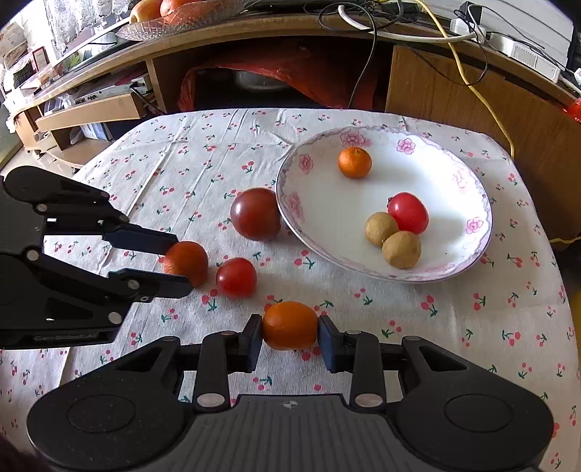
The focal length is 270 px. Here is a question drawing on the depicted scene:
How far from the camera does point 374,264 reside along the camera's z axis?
0.598 feet

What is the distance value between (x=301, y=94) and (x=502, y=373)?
476 mm

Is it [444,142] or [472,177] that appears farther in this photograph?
[444,142]

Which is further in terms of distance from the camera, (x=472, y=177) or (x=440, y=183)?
(x=440, y=183)

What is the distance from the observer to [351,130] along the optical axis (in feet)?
0.828

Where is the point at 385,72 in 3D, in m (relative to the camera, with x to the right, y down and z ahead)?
(0.181, -0.361, 0.418)

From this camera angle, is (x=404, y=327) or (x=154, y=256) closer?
(x=404, y=327)

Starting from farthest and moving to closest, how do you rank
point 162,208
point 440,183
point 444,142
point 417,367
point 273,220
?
1. point 444,142
2. point 162,208
3. point 440,183
4. point 273,220
5. point 417,367

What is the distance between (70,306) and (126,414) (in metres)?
0.084

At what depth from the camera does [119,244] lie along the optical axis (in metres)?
0.160

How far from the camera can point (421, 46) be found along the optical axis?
22.9cm

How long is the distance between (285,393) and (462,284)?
0.498 feet

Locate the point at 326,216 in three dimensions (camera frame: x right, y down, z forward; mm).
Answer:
(27, -33, 220)

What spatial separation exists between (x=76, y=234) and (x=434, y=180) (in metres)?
0.303

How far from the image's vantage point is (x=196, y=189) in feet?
0.854

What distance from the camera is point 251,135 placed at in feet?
0.995

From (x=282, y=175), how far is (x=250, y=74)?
1.084ft

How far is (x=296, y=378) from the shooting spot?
0.157m

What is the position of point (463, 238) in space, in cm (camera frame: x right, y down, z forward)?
(13.6, -1.4, 18.4)

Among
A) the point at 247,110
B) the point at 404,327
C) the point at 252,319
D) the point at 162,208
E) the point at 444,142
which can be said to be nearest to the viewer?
the point at 252,319

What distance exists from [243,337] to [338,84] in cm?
46.5

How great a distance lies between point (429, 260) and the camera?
0.594 ft

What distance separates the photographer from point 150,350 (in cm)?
7.8
